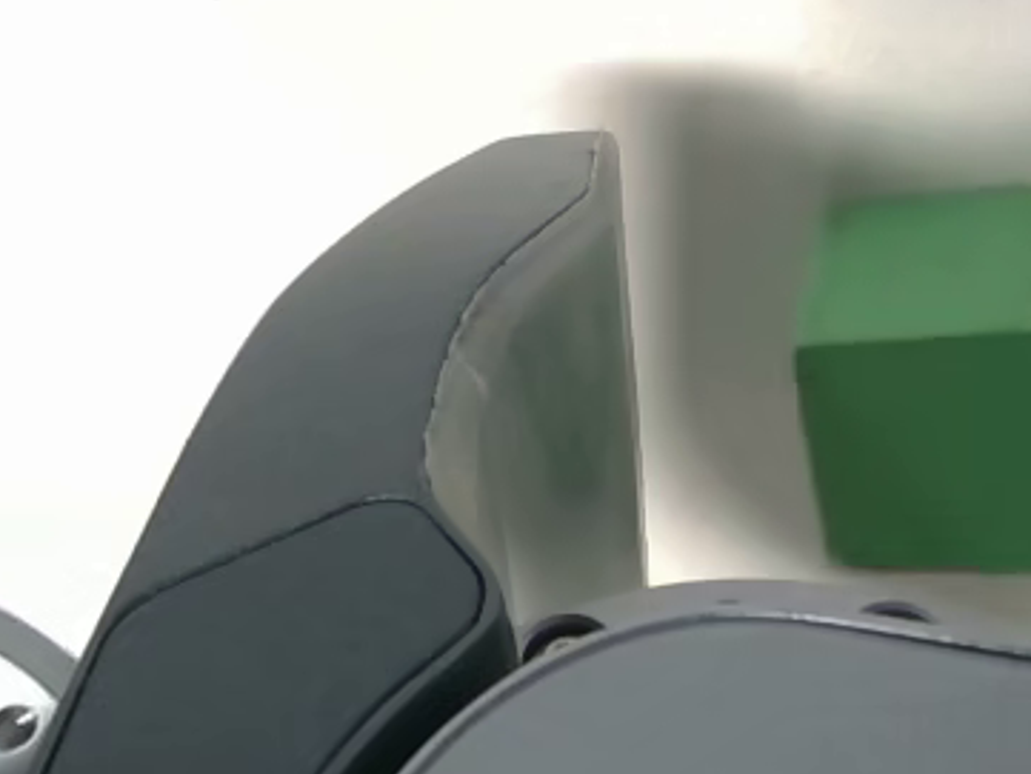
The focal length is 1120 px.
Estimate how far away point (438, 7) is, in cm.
17.7
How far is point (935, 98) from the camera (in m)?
0.165
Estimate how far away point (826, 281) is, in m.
0.159
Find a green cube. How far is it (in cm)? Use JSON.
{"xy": [961, 389], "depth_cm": 14.3}
